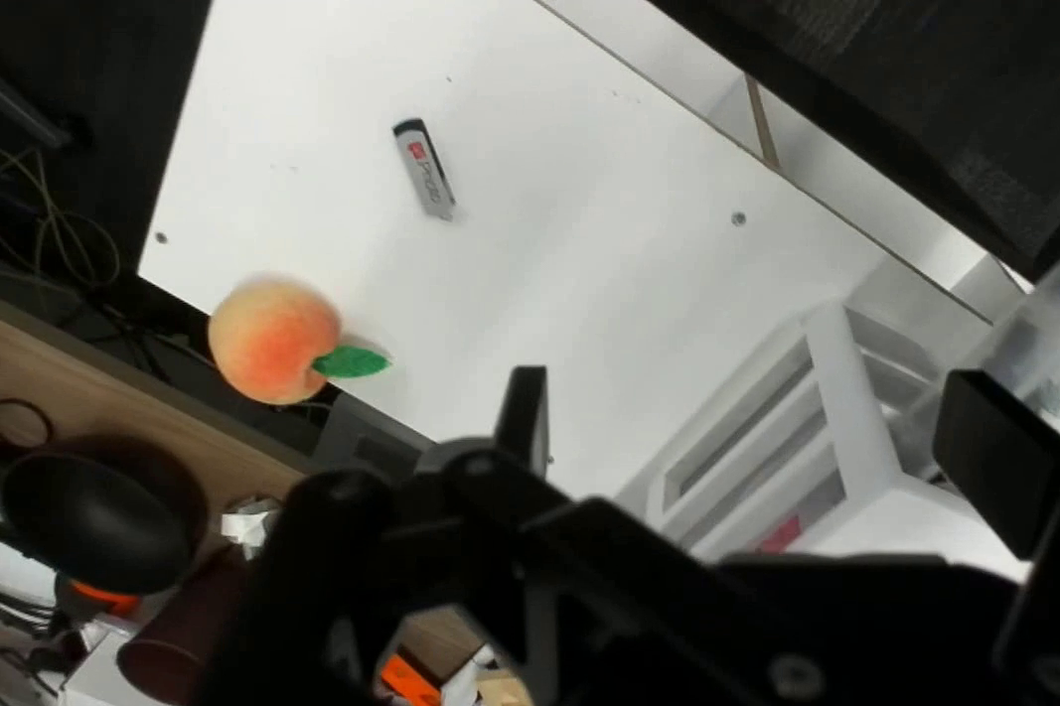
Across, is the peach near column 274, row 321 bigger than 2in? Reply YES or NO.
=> YES
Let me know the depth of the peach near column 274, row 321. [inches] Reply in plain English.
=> The distance from the camera to the peach near column 274, row 321 is 17.0in.
